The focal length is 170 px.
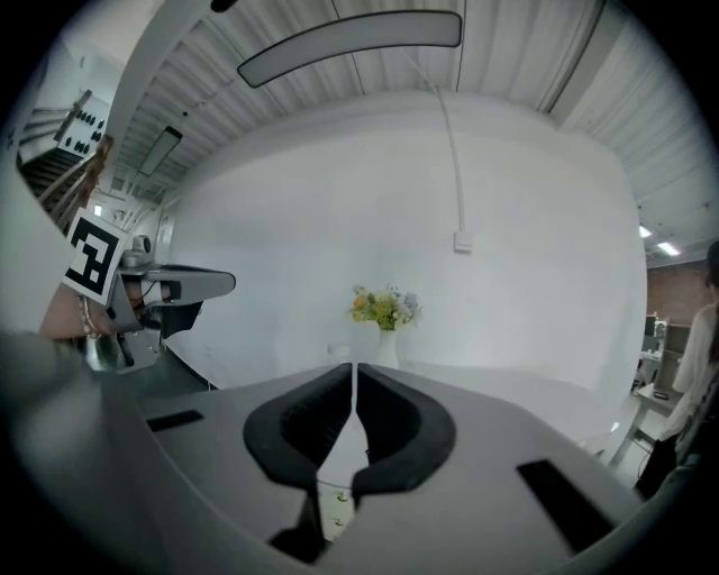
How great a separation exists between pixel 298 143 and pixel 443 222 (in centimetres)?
115.8

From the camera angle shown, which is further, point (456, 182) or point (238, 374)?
point (238, 374)

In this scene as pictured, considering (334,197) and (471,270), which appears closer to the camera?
(471,270)

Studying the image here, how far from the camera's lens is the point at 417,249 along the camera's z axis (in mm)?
775

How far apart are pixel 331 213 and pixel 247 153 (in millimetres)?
1183

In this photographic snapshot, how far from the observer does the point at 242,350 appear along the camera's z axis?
1.016m

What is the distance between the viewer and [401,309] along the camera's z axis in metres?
0.456

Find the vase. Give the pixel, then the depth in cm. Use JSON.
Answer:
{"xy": [388, 349], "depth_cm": 52.0}

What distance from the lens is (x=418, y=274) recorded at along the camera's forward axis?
76.8 cm

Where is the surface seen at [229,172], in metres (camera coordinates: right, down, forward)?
(-1.195, -1.028, 1.166)

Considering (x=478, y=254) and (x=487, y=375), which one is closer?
(x=487, y=375)

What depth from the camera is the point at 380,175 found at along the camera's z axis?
32.97 inches

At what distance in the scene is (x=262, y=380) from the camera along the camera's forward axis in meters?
0.967

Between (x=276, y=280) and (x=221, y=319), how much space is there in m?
0.646

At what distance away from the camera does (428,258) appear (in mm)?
761

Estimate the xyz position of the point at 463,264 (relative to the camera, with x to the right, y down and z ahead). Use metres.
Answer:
(0.487, -0.091, 0.720)

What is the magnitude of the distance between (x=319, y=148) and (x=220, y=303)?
1336mm

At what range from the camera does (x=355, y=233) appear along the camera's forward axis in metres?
0.852
